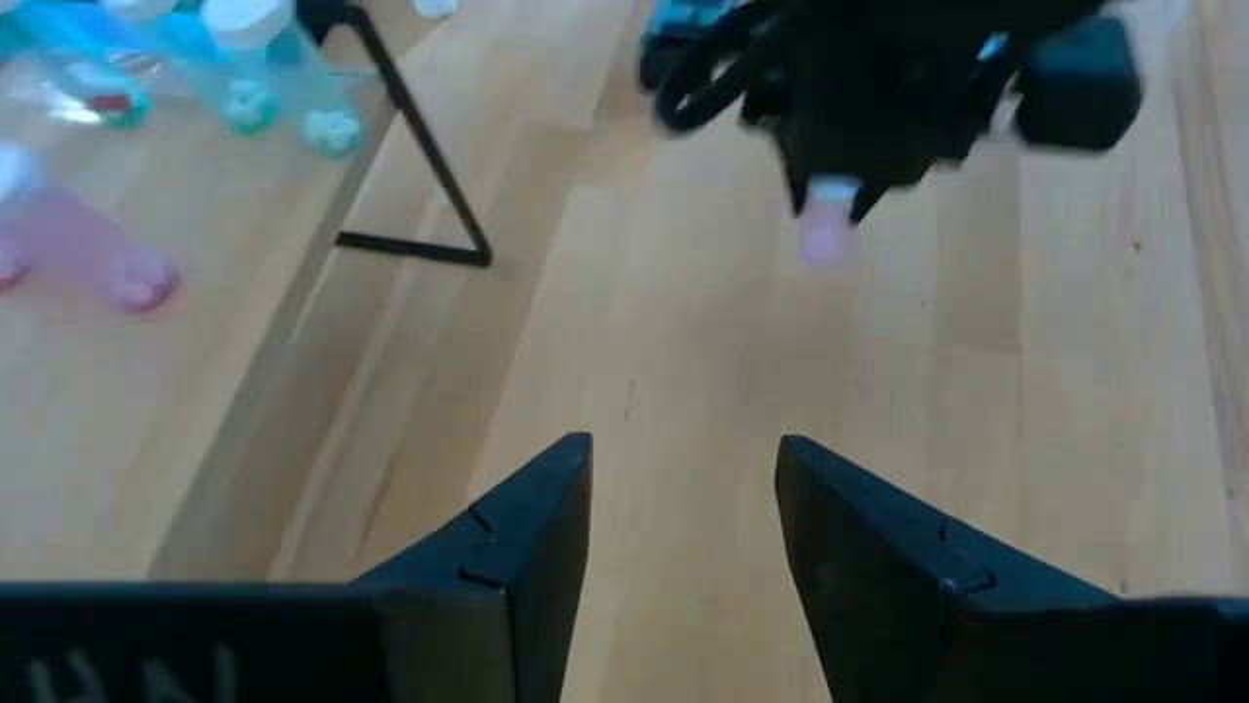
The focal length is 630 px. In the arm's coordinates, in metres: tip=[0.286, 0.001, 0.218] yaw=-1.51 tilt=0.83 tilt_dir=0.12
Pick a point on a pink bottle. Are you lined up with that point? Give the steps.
Pink bottle: at (63, 241)
Spot straight below the gripper: (683, 607)
Error right in the image ≈ -0.195 m
Error up in the image ≈ 0.092 m
Image right, in the arm's axes = (cos(yaw), sin(yaw)) = (cos(-1.51), sin(-1.51)) = (0.061, -0.998)
Image up, in the arm's axes = (-sin(yaw), cos(yaw)) = (0.998, 0.061)
Move = error right × image right + error up × image up = -0.195 × (0.061, -0.998) + 0.092 × (0.998, 0.061) = (0.080, 0.200) m
Goal = tip + move = (0.286, 0.001) + (0.080, 0.200) = (0.366, 0.201) m
Distance to move = √(0.080² + 0.200²) = 0.215 m
Lined up (within 0.02 m)? 0.215 ≥ 0.02, so no
